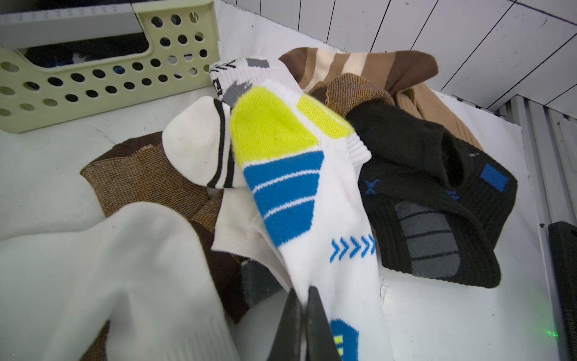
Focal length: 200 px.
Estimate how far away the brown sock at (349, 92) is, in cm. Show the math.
Actual span ≈ 2.9 cm
Edge pixels: (345, 73), (353, 107)
Span in the image = √((353 − 345)² + (107 − 73)²) = 35 px
Distance = focal length × actual span / span in the image = 200 × 2.9 / 35 = 16.6 cm
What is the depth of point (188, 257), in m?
0.12
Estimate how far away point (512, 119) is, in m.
0.29
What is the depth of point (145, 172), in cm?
15.6
